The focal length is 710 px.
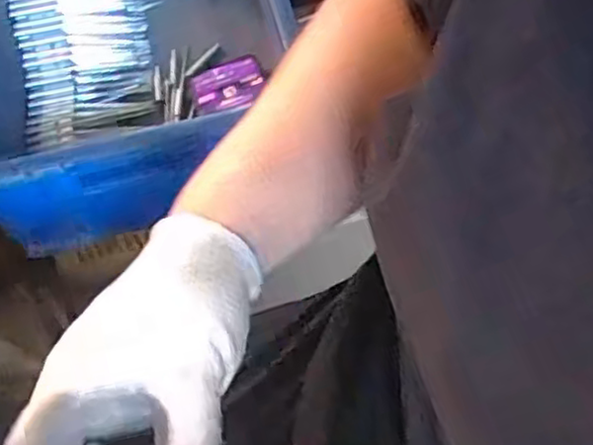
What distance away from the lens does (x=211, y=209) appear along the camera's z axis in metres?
0.29

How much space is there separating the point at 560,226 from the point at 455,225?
0.03 metres

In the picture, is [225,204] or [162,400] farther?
[225,204]

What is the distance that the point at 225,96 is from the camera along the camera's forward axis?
73.6 cm

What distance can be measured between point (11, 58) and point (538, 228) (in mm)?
675

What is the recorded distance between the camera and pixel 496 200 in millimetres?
228

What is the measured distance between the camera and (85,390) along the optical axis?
0.813ft

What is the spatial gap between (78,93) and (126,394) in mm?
569

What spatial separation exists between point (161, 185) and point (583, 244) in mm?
431

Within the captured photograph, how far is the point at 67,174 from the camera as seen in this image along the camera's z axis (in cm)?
55.3

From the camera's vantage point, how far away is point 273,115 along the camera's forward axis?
13.11 inches

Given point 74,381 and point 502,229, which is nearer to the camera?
point 502,229

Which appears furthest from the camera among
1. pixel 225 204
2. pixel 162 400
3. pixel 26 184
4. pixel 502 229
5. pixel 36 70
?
pixel 36 70

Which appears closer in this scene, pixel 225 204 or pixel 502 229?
pixel 502 229

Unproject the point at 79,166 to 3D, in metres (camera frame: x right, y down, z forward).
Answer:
(-0.172, -0.044, 0.547)

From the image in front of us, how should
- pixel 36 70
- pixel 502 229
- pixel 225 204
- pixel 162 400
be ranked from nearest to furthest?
pixel 502 229 < pixel 162 400 < pixel 225 204 < pixel 36 70

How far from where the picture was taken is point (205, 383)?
0.25m

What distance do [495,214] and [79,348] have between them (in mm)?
153

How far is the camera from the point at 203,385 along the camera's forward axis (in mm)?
253

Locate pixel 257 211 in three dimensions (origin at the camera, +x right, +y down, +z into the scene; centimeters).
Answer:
(-1.7, -0.5, 30.3)

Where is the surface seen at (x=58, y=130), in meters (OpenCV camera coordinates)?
(-0.251, -0.097, 0.723)

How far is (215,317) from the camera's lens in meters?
0.26

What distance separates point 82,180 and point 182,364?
345 mm
